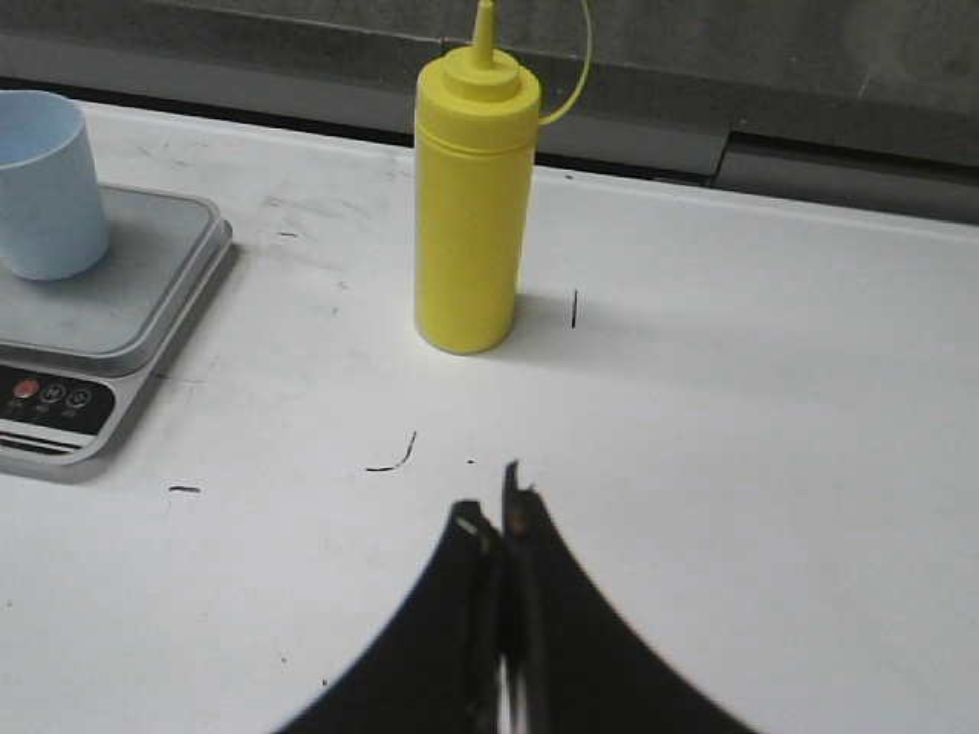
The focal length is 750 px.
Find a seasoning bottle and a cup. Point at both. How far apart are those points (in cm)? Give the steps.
Seasoning bottle: pixel (471, 207), depth ≈ 37.9 cm
Cup: pixel (45, 184), depth ≈ 38.9 cm
Difference across the image ≈ 21.9 cm
Depth difference = 38.9 − 37.9 = 1.0 cm
Distance = √(difference across the image² + depth difference²) = √(21.9² + 1.0²) = 21.9 cm
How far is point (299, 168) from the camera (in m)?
0.58
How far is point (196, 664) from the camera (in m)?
0.33
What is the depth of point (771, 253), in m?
0.55
